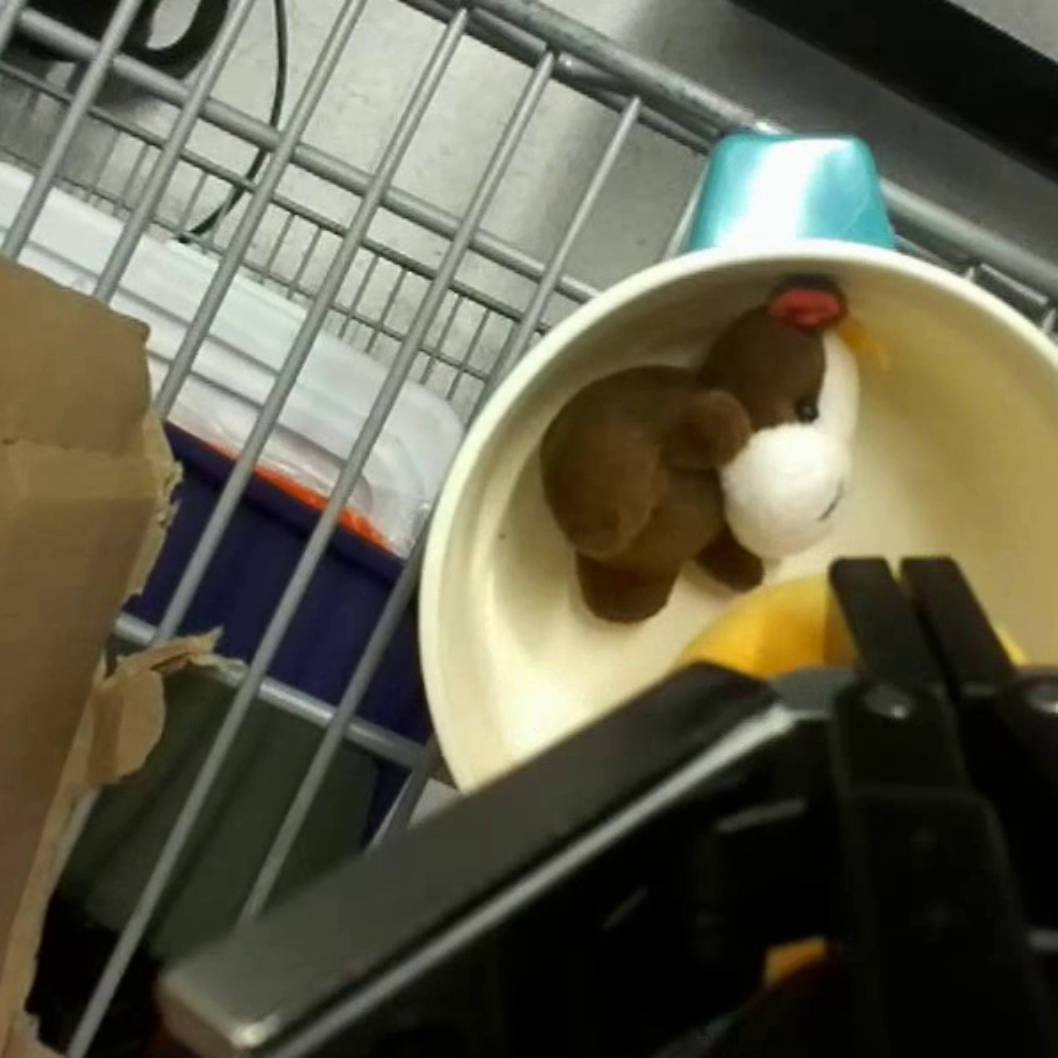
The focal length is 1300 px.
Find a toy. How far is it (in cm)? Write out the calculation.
Position in the image: (693, 455)
Edges: (567, 540), (858, 388)
Span in pixels = √((858 - 567)² + (540 - 388)²) = 328 px
Real span ≈ 6.0 cm
Depth = focal length · real span / span in pixels = 1300 · 6.0 / 328 = 23.8 cm
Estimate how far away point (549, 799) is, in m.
0.112
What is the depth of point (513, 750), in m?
0.244
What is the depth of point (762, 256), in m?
0.210
